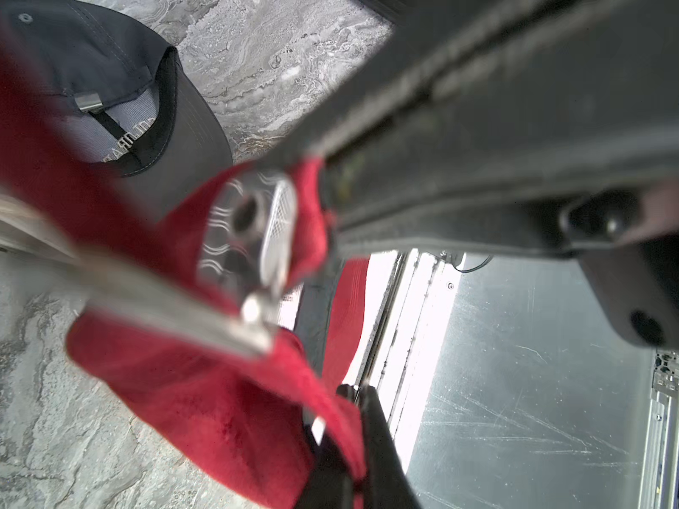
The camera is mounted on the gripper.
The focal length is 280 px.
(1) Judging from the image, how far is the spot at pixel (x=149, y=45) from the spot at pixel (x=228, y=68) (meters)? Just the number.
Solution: 0.105
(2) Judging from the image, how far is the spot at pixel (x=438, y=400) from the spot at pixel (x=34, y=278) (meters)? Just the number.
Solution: 0.512
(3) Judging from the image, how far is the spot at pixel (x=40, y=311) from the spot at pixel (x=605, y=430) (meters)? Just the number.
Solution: 0.806
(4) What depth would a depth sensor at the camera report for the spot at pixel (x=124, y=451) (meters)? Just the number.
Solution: 0.343
